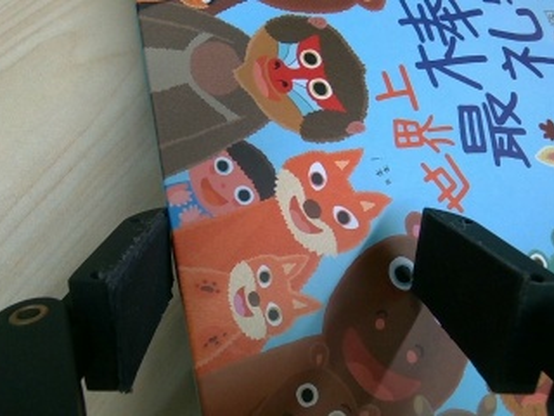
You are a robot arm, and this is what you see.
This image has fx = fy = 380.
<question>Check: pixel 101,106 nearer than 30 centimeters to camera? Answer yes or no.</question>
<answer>Yes</answer>
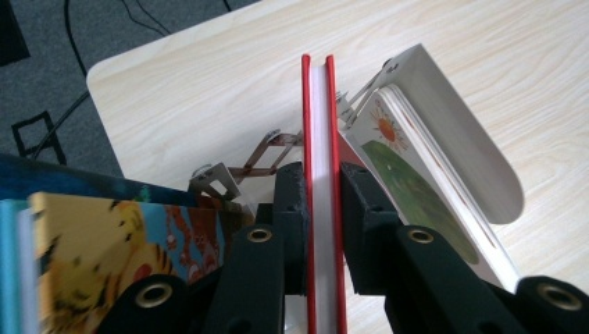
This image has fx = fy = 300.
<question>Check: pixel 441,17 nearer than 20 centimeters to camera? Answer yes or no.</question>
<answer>No</answer>
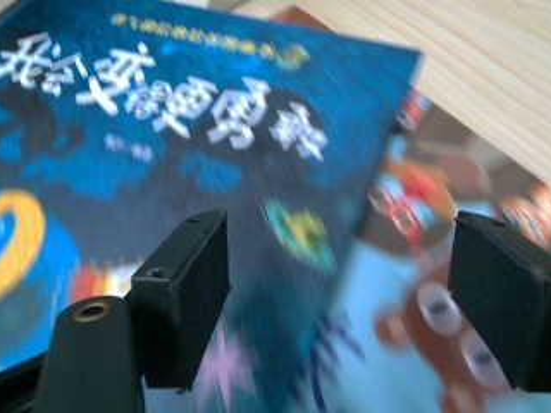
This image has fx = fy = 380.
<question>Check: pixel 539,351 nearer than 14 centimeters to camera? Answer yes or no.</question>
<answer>Yes</answer>
